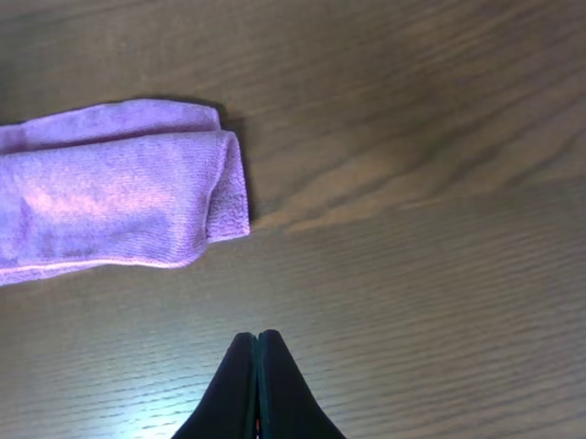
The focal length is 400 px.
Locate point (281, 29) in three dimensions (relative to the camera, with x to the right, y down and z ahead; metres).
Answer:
(-0.009, -0.134, 0.279)

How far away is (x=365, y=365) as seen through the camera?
25.3 cm

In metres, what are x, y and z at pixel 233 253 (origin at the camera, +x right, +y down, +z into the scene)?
(-0.040, 0.022, 0.263)

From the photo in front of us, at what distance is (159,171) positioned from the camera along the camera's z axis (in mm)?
236

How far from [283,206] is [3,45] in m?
0.256

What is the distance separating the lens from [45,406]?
0.835 feet

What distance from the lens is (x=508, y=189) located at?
10.34 inches

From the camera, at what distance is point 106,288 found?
262 millimetres

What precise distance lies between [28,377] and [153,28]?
0.874 feet

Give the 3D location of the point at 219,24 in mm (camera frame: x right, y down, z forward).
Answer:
(-54, -141, 281)

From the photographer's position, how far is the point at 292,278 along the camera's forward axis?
0.853 ft

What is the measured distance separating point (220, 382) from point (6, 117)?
1.024 feet

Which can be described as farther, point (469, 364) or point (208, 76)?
point (208, 76)

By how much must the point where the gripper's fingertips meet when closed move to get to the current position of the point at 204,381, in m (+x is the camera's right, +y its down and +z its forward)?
(-0.048, 0.072, 0.160)

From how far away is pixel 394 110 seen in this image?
0.886 feet

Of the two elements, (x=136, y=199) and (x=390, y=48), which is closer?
(x=136, y=199)

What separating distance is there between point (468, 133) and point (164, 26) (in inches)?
8.87

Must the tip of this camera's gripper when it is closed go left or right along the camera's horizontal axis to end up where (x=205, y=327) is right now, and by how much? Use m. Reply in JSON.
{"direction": "left", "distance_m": 0.048}

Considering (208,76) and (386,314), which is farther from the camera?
(208,76)

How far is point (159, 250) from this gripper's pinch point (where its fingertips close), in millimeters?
157

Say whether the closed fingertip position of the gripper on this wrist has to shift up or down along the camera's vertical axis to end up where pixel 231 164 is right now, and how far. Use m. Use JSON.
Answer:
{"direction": "up", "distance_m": 0.071}

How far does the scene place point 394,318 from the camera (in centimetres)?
25.6

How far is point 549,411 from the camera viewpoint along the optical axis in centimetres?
24.8

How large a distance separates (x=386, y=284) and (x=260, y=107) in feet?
0.474

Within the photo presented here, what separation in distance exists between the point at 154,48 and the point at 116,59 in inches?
1.18
